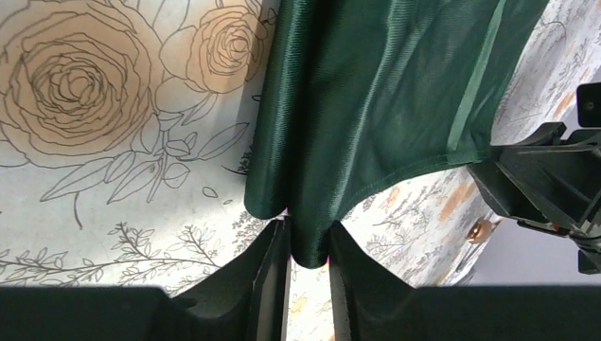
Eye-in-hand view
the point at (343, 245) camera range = 11.1 cm.
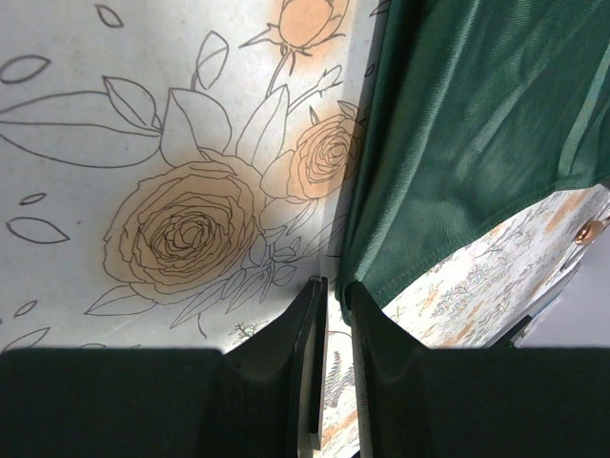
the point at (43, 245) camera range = 7.9 cm.
